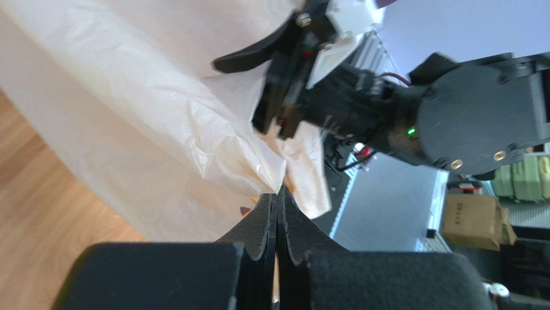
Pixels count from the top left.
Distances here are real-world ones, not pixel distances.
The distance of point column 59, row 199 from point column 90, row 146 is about 60 millimetres.
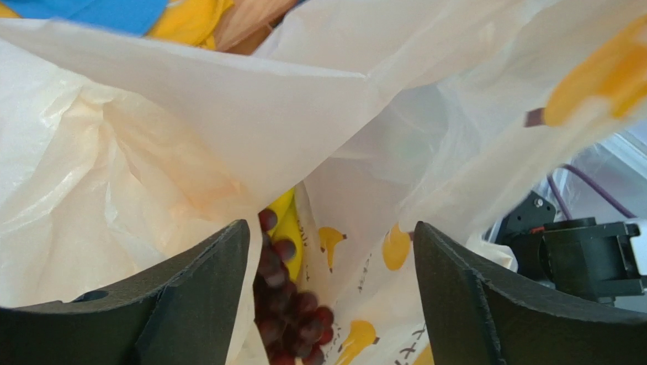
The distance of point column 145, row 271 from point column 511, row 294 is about 86 millimetres.
